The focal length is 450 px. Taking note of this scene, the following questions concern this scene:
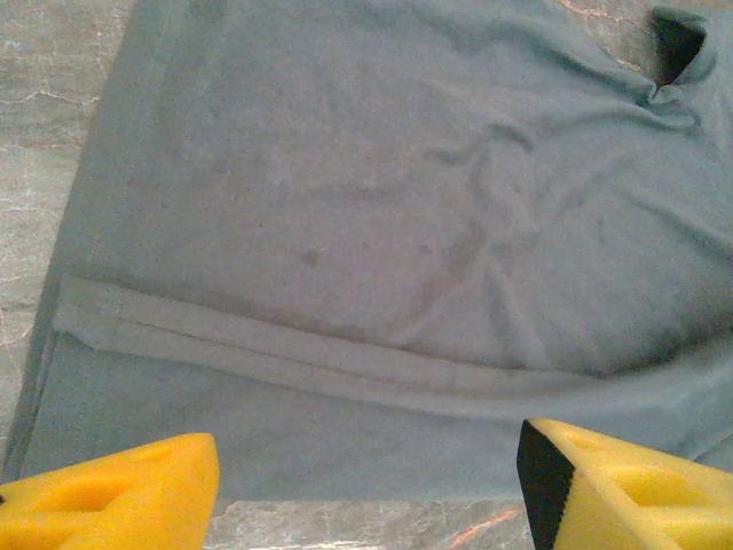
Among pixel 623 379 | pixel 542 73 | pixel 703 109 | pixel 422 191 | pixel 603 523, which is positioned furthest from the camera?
pixel 703 109

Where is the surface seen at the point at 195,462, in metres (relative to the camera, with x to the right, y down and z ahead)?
(-0.031, 0.035, 0.083)

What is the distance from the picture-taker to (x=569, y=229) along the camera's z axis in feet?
1.099

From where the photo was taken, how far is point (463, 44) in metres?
0.299

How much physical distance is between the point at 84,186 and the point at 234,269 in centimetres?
7.6

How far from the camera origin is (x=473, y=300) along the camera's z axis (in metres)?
0.292

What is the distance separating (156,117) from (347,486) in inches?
8.48

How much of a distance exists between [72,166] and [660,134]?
0.442 meters

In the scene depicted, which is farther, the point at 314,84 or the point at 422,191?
the point at 422,191

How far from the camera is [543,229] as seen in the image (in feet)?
1.059

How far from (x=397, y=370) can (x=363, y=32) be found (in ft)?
0.661

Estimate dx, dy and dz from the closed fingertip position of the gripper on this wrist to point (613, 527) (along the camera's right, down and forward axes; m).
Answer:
(0.033, -0.001, -0.034)

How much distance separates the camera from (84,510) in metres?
0.073

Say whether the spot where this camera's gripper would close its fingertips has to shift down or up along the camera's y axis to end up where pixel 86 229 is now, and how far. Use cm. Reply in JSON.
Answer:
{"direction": "up", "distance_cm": 5.5}

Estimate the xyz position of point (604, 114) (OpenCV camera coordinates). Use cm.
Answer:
(19.6, -13.0, 35.9)

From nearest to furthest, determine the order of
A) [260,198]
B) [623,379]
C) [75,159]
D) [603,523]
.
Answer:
1. [603,523]
2. [75,159]
3. [260,198]
4. [623,379]

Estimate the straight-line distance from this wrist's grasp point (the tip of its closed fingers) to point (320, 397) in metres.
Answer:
0.155

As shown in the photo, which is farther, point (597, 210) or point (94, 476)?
point (597, 210)

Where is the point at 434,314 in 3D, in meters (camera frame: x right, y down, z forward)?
(0.045, 0.024, 0.278)

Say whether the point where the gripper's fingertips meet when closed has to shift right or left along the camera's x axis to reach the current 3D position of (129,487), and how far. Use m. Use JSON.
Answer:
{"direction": "left", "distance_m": 0.037}

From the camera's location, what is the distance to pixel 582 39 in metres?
0.352

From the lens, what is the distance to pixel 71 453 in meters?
0.194

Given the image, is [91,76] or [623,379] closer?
[91,76]

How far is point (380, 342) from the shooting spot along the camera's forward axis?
261 mm

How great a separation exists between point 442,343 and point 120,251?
7.28 inches

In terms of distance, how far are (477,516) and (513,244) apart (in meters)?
0.179

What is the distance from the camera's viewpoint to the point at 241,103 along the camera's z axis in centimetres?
23.3
